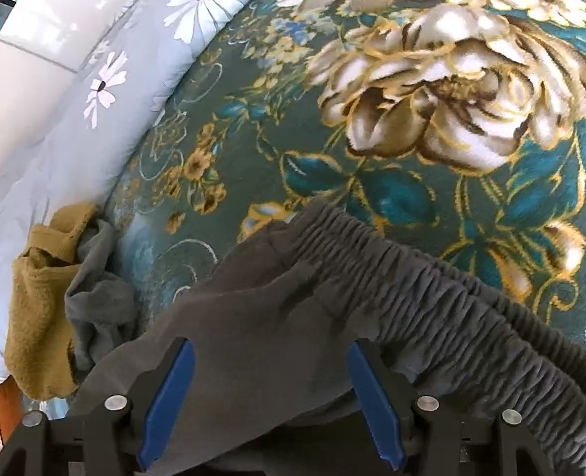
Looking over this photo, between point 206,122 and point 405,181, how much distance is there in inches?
9.56

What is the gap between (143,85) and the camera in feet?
1.248

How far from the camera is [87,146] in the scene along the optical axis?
453 millimetres

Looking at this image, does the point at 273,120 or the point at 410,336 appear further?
the point at 273,120

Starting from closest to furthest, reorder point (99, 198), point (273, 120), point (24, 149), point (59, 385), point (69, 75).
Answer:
point (273, 120) → point (59, 385) → point (99, 198) → point (24, 149) → point (69, 75)

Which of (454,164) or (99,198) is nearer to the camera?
(454,164)

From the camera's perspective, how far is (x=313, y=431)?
0.152m

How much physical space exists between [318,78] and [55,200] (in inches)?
24.06

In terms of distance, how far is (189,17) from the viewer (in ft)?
1.112

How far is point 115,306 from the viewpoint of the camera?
28.6cm

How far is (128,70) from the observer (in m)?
0.404

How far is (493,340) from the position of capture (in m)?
0.119

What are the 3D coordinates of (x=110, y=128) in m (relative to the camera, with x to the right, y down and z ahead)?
(-0.290, -0.185, 0.411)

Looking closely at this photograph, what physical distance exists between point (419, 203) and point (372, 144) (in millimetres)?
57

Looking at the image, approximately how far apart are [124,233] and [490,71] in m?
0.456

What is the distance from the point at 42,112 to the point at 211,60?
4.679 feet

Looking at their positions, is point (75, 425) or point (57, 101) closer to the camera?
point (75, 425)

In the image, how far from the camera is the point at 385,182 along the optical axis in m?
0.197

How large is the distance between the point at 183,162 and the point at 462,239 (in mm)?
299

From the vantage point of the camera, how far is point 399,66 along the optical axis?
0.208 m

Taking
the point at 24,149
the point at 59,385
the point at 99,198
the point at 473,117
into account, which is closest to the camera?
the point at 473,117

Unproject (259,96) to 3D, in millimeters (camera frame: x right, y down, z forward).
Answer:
(-32, -145, 289)

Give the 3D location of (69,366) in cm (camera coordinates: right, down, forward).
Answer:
(-30.6, 17.3, 31.2)
